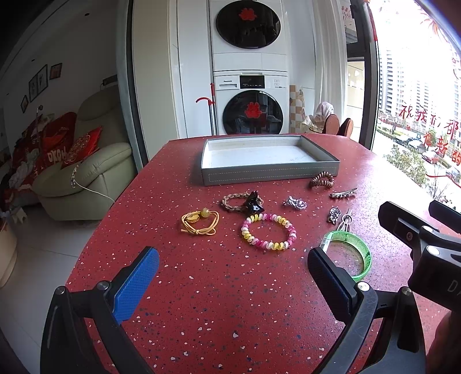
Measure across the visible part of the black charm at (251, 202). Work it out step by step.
Real size ≈ 2.8 cm
Endpoints: (249, 195), (256, 213)
Size in the image = sqrt((256 - 249)^2 + (213 - 195)^2) = 19 px
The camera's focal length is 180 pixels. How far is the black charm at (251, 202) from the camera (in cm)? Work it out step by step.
Depth = focal length * real size / size in the image = 180 * 2.8 / 19 = 26.5 cm
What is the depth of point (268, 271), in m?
0.179
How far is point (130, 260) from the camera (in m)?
0.196
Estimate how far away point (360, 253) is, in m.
0.178
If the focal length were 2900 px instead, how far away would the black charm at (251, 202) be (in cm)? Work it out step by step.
Depth = focal length * real size / size in the image = 2900 * 2.8 / 19 = 427.4 cm
